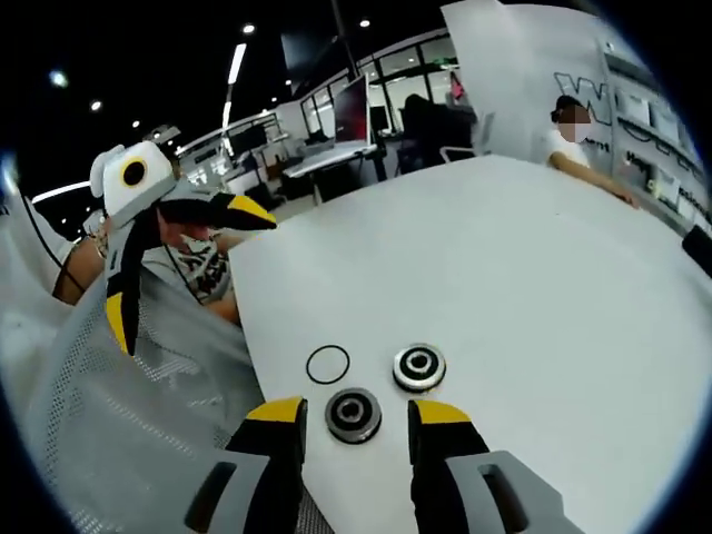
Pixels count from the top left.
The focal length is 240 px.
[request] Could you estimate how far pixel [278, 124] is from the camera in m? No need to be exact.
[reply] about 3.8 m
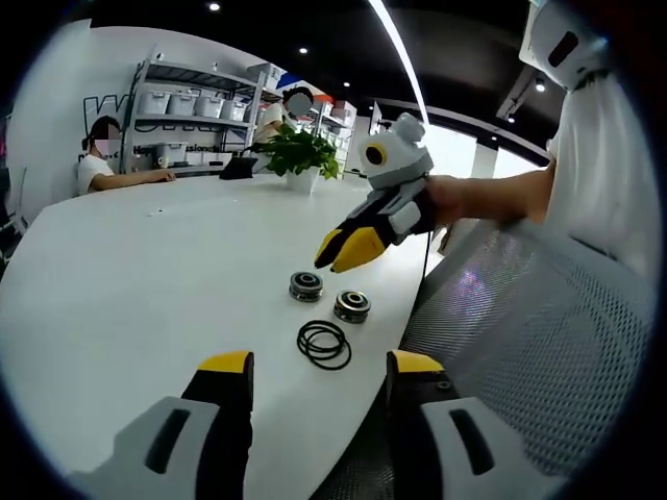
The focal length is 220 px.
[request] Could you estimate how far pixel [230, 280] is from the camera in m? No need to be exact.
[reply] about 0.3 m
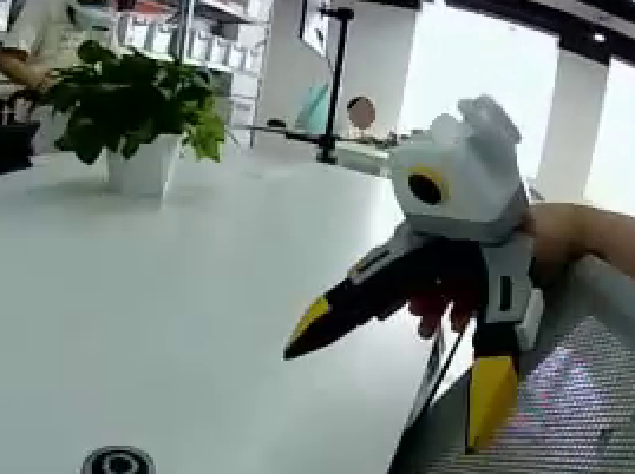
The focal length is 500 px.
[request] Could you estimate how far pixel [487, 225] is from the camera in m? No need to be exact.
[reply] about 0.3 m
